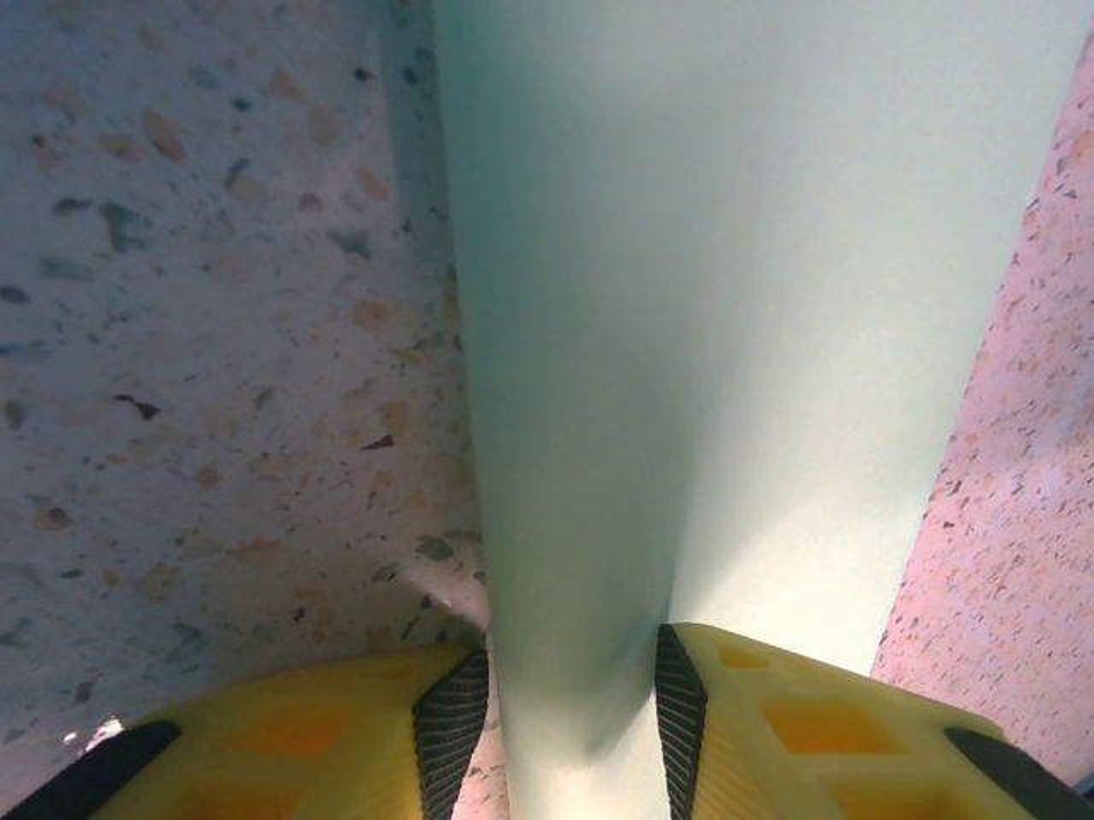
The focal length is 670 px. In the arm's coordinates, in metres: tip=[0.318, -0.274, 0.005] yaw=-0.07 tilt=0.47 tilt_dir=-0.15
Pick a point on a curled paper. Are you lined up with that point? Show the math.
Curled paper: pixel (735, 308)
Going straight down, the gripper lands at: (556, 653)
Gap right in the image: about 0.023 m
Gap up in the image: about 0.048 m
Image right, in the arm's axes = (cos(yaw), sin(yaw)) = (cos(-0.07), sin(-0.07)) = (0.998, -0.070)
Image up, in the arm's axes = (-sin(yaw), cos(yaw)) = (0.070, 0.998)
Move = gap right * image right + gap up * image up = 0.023 * (0.998, -0.070) + 0.048 * (0.070, 0.998) = (0.026, 0.046) m
Goal = tip + move = (0.318, -0.274) + (0.026, 0.046) = (0.344, -0.228) m
Distance to move = sqrt(0.026^2 + 0.046^2) = 0.053 m
Lined up (within 0.02 m)? 0.053 >= 0.02, so no
